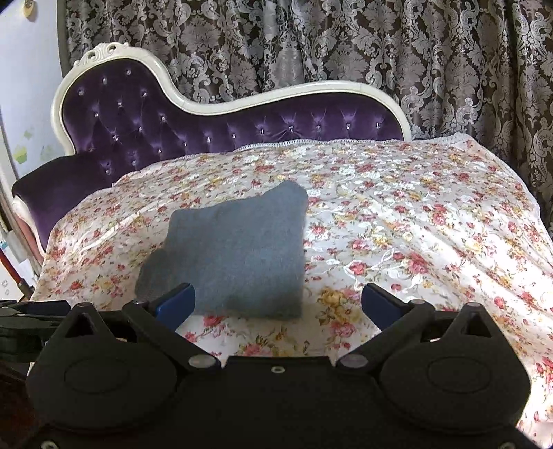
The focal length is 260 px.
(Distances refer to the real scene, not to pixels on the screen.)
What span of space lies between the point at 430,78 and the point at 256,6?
609 millimetres

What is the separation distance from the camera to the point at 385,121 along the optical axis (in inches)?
28.22

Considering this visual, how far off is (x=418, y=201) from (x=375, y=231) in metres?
0.148

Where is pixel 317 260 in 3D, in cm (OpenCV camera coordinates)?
(4.6, 4.2, 31.3)

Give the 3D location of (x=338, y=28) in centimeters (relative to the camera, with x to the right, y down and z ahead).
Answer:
(18.2, -60.7, 60.4)

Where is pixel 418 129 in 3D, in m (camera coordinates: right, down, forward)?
(0.474, -0.331, 0.748)

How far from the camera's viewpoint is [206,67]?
72.4cm

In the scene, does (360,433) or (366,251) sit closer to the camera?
(360,433)

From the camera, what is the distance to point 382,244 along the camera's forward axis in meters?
0.307

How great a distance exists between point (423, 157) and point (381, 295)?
609mm

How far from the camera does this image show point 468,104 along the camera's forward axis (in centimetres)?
58.9

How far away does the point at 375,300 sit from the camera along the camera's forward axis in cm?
11.1

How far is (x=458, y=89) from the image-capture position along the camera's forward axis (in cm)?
58.5

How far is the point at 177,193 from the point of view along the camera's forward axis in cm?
55.0

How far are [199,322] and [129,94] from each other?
2.709 feet

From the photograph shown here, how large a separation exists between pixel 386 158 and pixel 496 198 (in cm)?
28.9

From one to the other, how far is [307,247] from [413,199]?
0.229 m

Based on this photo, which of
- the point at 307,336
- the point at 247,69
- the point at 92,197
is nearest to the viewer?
the point at 307,336

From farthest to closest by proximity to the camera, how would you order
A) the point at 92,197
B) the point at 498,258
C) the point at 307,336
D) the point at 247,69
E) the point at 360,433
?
the point at 247,69 → the point at 92,197 → the point at 498,258 → the point at 307,336 → the point at 360,433

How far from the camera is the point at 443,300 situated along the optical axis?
20.7 cm

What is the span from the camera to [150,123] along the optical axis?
29.72 inches

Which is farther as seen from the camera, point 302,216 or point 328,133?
point 328,133

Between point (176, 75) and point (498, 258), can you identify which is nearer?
point (498, 258)
